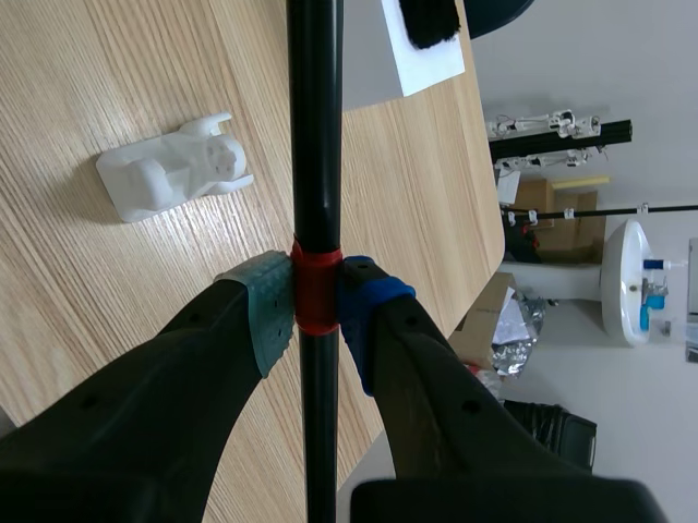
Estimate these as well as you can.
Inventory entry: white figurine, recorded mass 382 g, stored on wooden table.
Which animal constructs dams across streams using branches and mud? The beaver
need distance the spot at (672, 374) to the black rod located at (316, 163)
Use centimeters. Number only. 256.1
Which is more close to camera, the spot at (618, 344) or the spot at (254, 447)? spot at (254, 447)
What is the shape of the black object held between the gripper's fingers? Long, straight and slender
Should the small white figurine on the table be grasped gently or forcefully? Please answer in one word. Gently
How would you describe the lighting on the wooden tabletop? Bright and fairly even
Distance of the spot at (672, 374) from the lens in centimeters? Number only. 205.4
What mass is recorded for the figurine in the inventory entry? The recorded mass of the figurine is 382 g.
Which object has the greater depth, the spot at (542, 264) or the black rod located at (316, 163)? spot at (542, 264)
